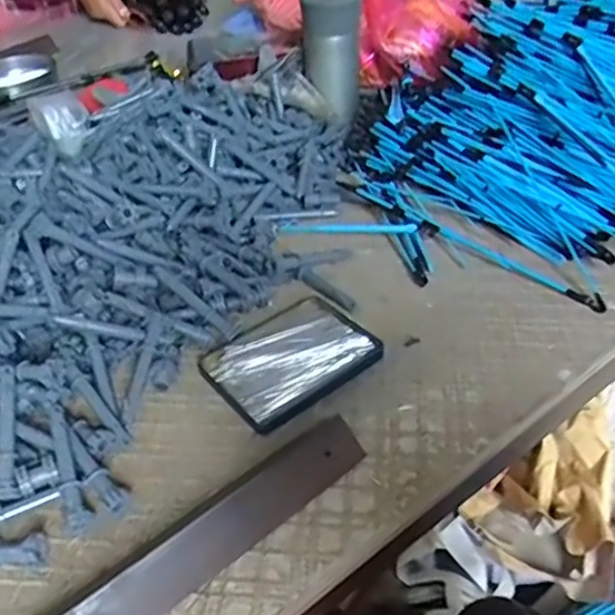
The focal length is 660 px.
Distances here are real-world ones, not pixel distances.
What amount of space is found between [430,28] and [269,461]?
662 millimetres

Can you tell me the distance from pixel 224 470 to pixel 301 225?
0.30 m

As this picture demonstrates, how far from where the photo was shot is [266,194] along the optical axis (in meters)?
0.70

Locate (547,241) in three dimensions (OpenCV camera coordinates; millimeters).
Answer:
(224, -62, 615)

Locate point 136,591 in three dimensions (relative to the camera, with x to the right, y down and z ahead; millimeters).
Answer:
(-101, 168, 390)

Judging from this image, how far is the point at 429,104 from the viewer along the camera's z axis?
27.30 inches

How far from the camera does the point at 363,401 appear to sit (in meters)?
0.51

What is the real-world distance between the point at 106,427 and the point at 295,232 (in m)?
0.29

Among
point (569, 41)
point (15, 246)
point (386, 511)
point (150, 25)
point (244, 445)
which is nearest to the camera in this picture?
point (386, 511)

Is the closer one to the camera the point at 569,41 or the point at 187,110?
the point at 569,41

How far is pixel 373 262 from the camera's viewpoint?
2.106ft

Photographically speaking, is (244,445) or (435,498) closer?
(435,498)

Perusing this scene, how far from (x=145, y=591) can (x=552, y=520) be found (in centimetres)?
66.2

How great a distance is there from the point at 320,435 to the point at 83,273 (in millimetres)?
254

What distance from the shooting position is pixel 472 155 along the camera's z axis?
667mm

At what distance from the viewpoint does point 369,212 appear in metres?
0.69

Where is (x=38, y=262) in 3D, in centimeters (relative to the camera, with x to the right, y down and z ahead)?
(-22.9, -3.8, 55.9)

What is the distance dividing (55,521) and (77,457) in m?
0.04

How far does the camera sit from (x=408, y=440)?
1.565ft

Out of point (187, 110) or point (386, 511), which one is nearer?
point (386, 511)

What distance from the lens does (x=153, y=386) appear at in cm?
52.0

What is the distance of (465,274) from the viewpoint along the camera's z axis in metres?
0.62

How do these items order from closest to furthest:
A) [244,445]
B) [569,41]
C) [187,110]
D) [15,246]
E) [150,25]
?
[244,445] < [15,246] < [569,41] < [187,110] < [150,25]
